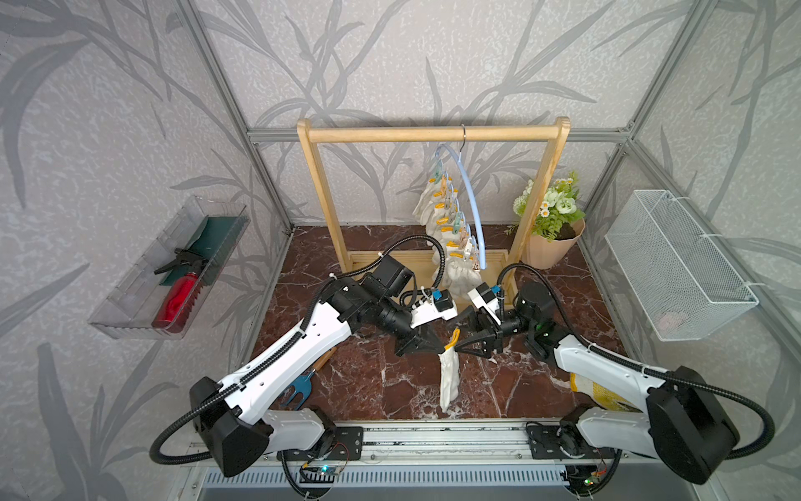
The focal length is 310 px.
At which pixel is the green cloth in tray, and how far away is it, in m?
(213, 238), 0.767 m
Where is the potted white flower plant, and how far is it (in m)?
(560, 222), 0.858 m
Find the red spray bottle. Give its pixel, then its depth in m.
(180, 295), 0.605 m
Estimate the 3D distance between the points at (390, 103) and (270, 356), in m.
0.769
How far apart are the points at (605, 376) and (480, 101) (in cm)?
77.6
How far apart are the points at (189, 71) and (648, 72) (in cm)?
119.1
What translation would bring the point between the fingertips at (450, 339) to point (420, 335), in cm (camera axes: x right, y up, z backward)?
-6.6, 3.6, 10.1
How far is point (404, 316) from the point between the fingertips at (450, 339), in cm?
14.0
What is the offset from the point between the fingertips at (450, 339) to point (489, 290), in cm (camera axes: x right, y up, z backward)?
7.5, 11.1, 4.6
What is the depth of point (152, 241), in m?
0.650
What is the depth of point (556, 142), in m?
0.623
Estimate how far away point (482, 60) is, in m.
0.825
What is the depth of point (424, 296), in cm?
57.6
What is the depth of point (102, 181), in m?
0.545
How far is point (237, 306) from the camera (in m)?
0.945
